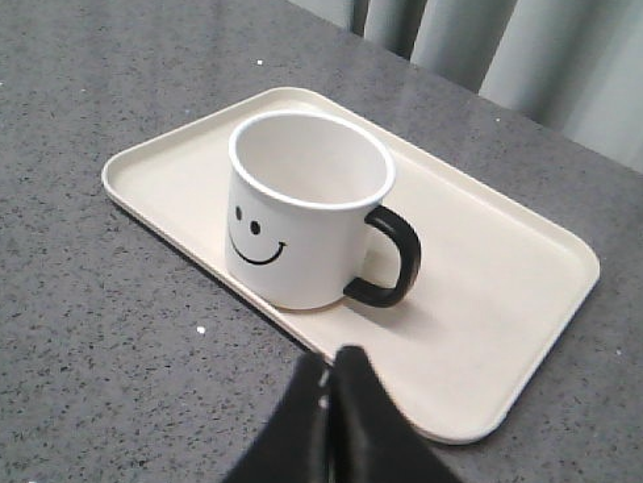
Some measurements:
### Is the camera more than 1000 millimetres away from the spot at pixel 538,96? Reply YES or NO.
NO

### Where along the depth axis is the spot at pixel 234,215, counting from the camera, in millimeters? Use a full sentence.
In this image, the depth of the spot at pixel 234,215 is roughly 358 millimetres.

### Measure the spot at pixel 112,141 to the spot at pixel 477,355, straight line. (Unit: millimeters) Use a full sentence.
A string stretched from the spot at pixel 112,141 to the spot at pixel 477,355 would measure 304 millimetres.

### Tell me the distance between the camera and the spot at pixel 170,382. (Unit: millimeters) Use a full sentence.
The spot at pixel 170,382 is at a depth of 340 millimetres.

### Is the spot at pixel 112,141 nearer to the point the photo was taken from than the spot at pixel 477,355? Reply YES or NO.
NO

### How far back from the lens is the spot at pixel 368,152, in millimeters? Use a full sentence.
From the viewpoint of this photo, the spot at pixel 368,152 is 381 millimetres away.

### In this photo, does the spot at pixel 420,371 lie less than 540 millimetres from the point the shot was taken from? Reply YES or NO.
YES

